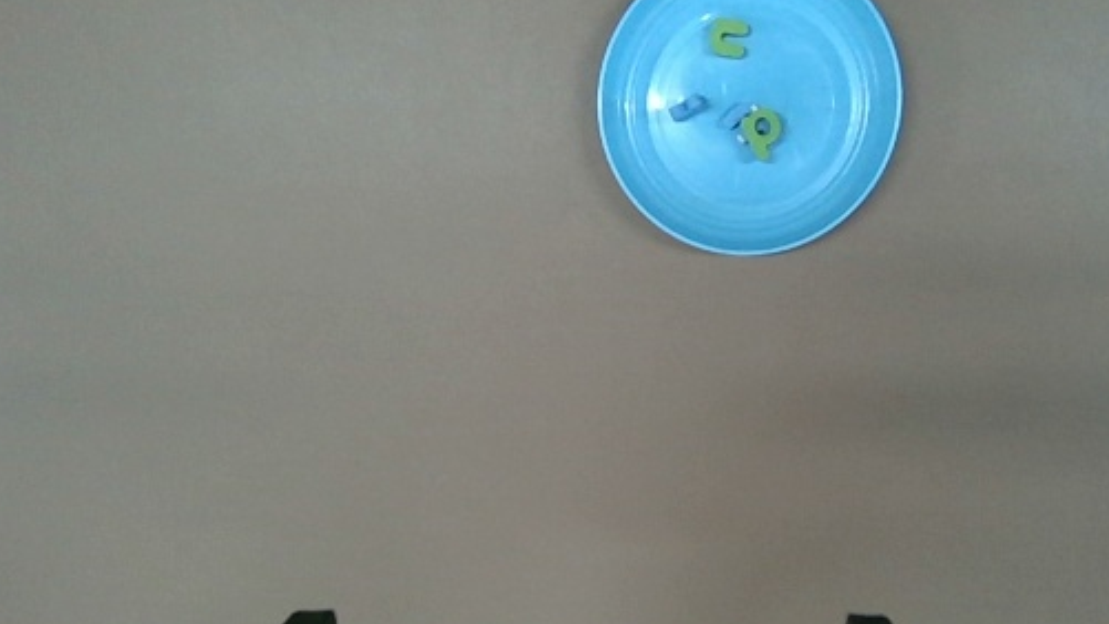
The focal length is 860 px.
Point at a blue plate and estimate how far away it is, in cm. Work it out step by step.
Location: (742, 29)
Endpoints: (598, 99), (902, 99)
Apparent size = 902 - 598 = 304 px
Actual size ~ 19.9 cm
Depth = focal length * actual size / apparent size = 860 * 19.9 / 304 = 56.3 cm
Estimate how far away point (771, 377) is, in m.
0.625
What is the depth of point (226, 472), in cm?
66.9
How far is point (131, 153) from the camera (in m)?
0.622
